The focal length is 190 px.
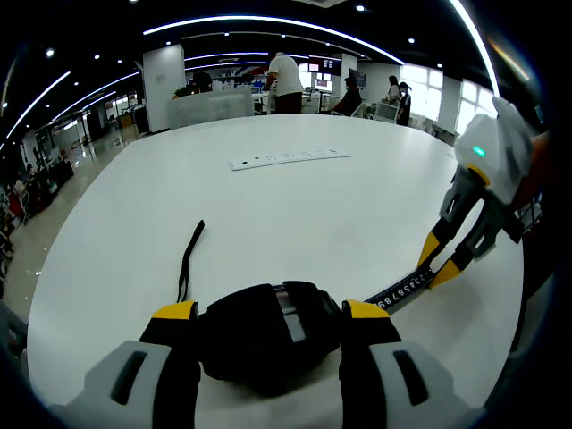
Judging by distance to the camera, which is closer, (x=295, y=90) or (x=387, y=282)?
(x=387, y=282)

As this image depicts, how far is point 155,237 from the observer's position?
21.3cm

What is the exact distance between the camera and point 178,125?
0.779 meters

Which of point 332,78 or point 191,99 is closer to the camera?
point 191,99

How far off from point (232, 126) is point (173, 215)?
0.566 meters

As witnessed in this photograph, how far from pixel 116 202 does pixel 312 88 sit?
394.6cm

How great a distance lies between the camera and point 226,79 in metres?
4.694

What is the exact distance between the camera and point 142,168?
395 millimetres

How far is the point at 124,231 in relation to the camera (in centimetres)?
21.9

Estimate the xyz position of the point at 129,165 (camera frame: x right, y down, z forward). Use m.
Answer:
(-0.448, -0.158, 0.423)

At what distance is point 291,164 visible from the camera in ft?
1.258

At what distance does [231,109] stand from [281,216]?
0.856m

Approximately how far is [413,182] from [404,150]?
32.2 cm

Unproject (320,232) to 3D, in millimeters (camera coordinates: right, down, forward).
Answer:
(53, 18, 228)

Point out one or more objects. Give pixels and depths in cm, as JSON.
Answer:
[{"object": "black tape measure case", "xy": [269, 335], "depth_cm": 7.6}]

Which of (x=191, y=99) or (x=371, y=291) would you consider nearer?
(x=371, y=291)

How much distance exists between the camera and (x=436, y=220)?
252 millimetres

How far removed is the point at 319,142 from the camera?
1.681ft
